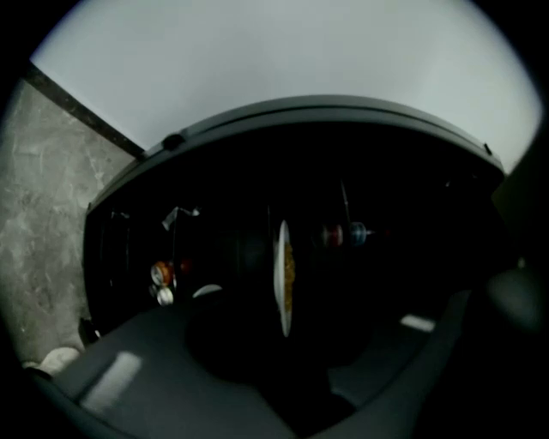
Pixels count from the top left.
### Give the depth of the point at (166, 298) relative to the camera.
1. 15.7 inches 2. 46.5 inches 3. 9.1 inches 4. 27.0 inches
3

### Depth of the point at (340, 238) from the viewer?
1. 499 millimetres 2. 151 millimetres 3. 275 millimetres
3

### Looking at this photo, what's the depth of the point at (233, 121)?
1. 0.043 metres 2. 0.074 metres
2

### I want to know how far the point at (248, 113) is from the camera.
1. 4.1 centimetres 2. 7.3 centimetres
2

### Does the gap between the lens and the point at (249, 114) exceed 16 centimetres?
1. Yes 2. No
2

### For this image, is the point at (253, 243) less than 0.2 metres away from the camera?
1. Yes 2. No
2

